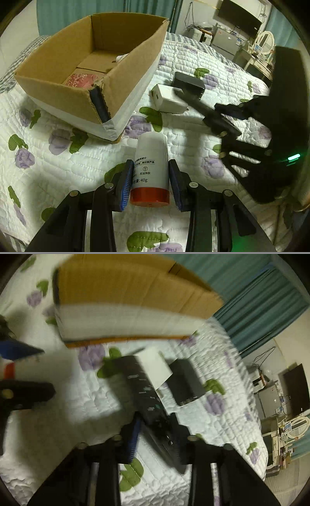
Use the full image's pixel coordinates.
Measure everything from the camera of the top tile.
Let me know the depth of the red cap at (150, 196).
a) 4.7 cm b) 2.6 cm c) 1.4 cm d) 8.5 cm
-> d) 8.5 cm
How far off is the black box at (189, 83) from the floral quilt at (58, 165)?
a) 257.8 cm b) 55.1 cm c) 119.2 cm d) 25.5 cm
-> d) 25.5 cm
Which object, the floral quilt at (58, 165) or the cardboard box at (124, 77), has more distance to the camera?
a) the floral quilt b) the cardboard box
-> a) the floral quilt
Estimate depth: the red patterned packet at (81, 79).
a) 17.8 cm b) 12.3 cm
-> a) 17.8 cm
